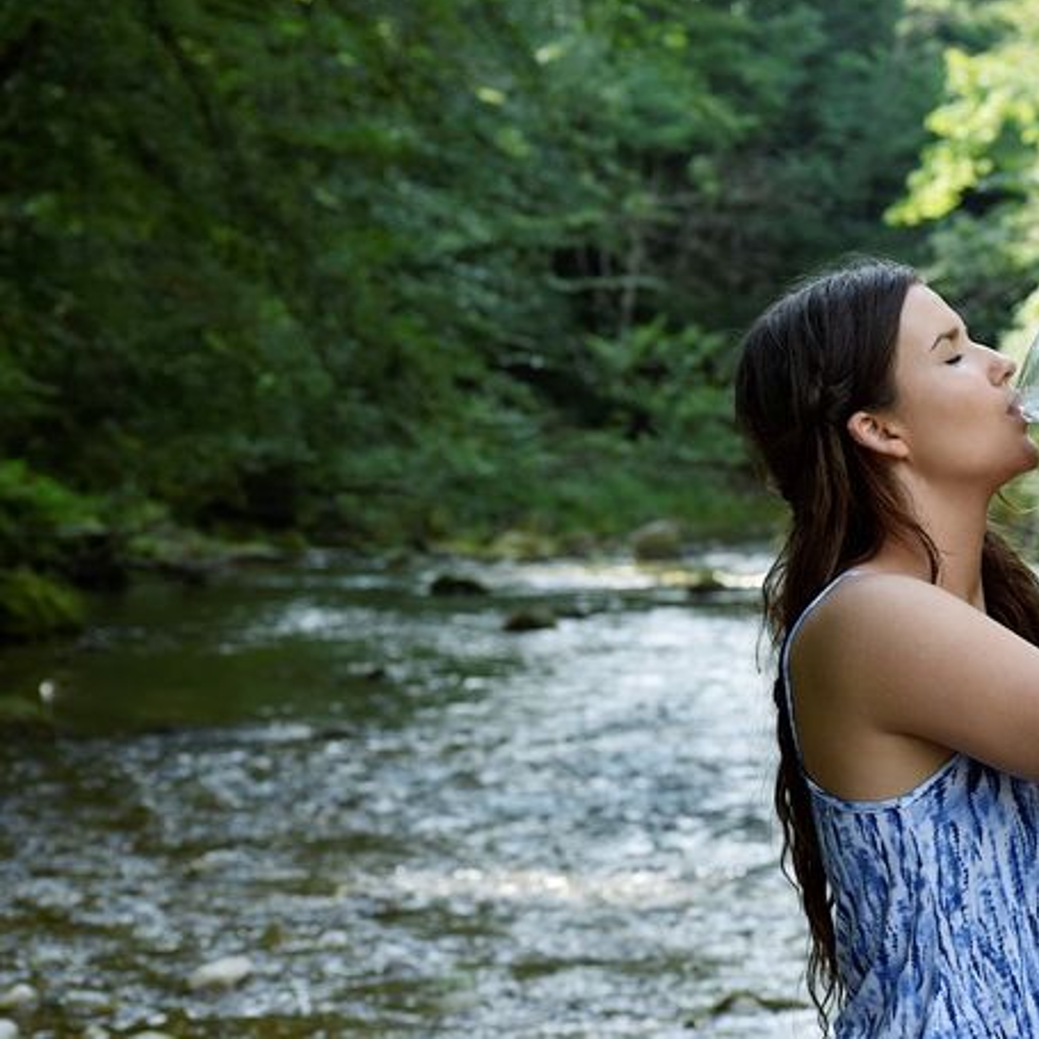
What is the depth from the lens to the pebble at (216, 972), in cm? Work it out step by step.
Opposite edges: (187, 981), (253, 965)
Actual size across the view ≈ 17.0 cm
Size in the image = √((253 - 187)² + (981 - 965)²) = 68 px
Focal length ≈ 2210 px
Distance = focal length · actual size / size in the image = 2210 · 17.0 / 68 = 552.5 cm
